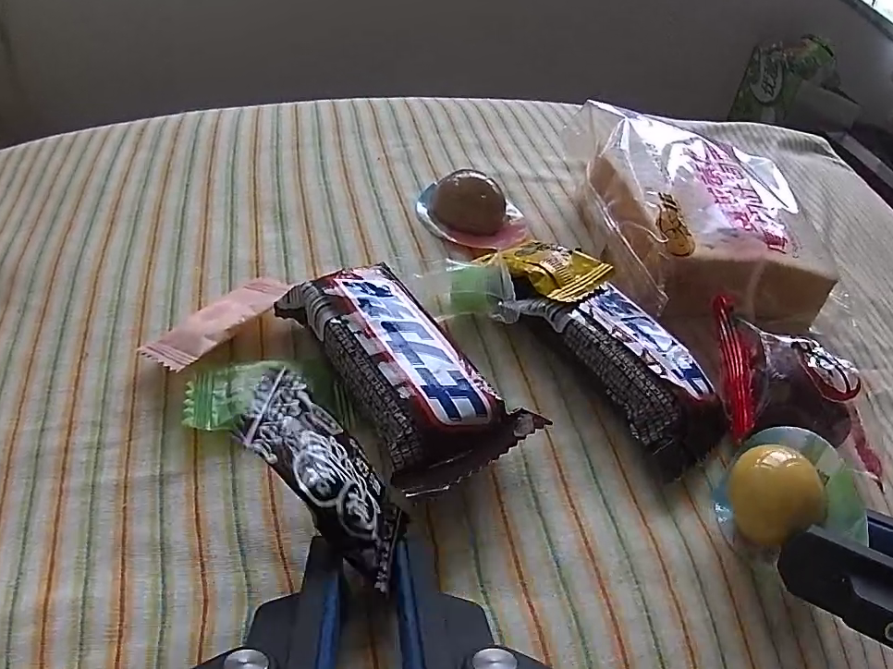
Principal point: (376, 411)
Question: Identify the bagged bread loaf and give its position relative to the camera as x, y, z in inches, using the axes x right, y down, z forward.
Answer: (4.3, -2.5, 6.4)

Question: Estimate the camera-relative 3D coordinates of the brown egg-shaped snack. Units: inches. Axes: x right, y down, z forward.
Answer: (1.4, -2.9, 7.6)

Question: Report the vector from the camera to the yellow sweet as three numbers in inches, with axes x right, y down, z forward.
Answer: (3.8, 0.8, 4.2)

